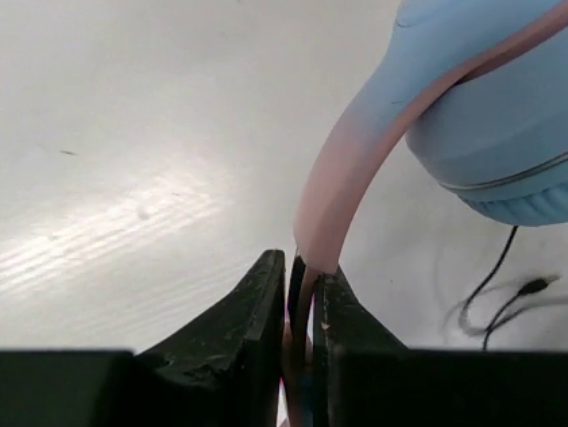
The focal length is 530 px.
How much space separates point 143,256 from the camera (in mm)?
334

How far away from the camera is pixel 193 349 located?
8.3cm

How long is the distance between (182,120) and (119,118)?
0.04 meters

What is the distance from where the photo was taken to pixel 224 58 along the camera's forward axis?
328mm

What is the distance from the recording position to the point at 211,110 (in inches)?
12.98

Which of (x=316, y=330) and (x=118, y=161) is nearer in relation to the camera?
(x=316, y=330)

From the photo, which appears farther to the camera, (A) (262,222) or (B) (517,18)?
(A) (262,222)

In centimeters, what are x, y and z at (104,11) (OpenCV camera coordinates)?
(-10.8, -12.2, 32.5)

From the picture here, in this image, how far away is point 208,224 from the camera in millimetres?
333

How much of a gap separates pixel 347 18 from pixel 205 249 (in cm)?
16.9

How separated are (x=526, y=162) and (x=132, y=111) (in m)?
0.27

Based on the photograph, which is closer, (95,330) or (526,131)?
(526,131)

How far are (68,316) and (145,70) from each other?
157 millimetres

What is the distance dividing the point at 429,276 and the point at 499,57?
0.847 ft

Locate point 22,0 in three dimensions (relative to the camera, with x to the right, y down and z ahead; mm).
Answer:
(-155, -127, 324)

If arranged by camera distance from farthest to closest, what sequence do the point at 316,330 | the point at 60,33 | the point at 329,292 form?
1. the point at 60,33
2. the point at 329,292
3. the point at 316,330

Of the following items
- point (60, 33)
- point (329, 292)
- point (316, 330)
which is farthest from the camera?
point (60, 33)

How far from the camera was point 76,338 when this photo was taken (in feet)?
1.10

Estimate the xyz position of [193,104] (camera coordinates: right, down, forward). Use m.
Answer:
(-0.055, -0.067, 0.329)

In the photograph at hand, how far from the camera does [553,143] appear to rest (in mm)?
95

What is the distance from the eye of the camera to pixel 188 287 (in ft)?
1.10

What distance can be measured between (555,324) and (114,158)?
30.5 cm

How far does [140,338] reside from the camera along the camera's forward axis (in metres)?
0.34
